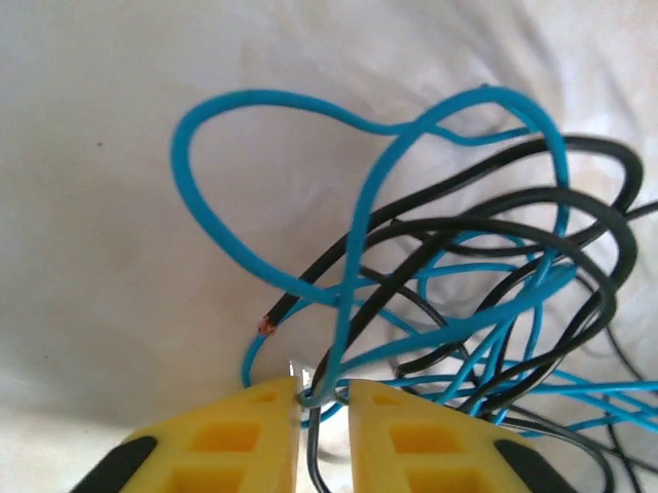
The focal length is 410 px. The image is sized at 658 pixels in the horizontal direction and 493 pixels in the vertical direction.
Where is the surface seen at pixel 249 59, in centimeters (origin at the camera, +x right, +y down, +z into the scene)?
(-1.2, -3.2, 6.7)

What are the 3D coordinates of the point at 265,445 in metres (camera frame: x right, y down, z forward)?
(-0.009, 0.031, 0.063)

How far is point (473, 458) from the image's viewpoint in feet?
0.197

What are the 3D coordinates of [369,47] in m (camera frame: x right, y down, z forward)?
(0.009, -0.037, 0.073)

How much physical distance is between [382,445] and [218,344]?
4.0 centimetres

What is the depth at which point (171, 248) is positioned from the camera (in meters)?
0.075

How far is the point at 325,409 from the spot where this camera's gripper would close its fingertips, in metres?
0.011

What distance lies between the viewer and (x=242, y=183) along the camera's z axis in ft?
0.245

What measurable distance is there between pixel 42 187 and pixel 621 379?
18.7cm

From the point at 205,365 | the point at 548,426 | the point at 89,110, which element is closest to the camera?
the point at 89,110

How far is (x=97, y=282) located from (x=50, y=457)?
42mm

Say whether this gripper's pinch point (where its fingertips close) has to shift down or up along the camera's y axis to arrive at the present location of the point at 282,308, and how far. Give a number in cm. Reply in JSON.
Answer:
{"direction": "up", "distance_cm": 2.2}

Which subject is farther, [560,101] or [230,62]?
[560,101]

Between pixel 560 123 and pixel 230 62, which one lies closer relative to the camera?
pixel 230 62

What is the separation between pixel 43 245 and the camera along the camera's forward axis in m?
0.068

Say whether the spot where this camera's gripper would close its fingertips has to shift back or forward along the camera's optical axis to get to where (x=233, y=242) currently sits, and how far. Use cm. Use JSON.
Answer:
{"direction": "back", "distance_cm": 1.7}

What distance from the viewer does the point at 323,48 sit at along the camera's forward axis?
0.070 meters

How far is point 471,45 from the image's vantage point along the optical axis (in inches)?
3.10

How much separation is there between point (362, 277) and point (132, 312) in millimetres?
47

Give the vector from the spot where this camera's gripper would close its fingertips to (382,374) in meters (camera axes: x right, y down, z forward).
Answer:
(0.015, -0.002, 0.011)

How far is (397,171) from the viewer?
0.084 m

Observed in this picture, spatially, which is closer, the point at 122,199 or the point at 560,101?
the point at 122,199

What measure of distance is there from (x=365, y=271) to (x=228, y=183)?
34mm

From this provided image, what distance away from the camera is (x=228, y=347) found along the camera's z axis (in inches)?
3.43

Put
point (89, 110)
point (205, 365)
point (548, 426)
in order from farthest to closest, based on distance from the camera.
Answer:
point (548, 426) → point (205, 365) → point (89, 110)

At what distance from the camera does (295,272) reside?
0.086m
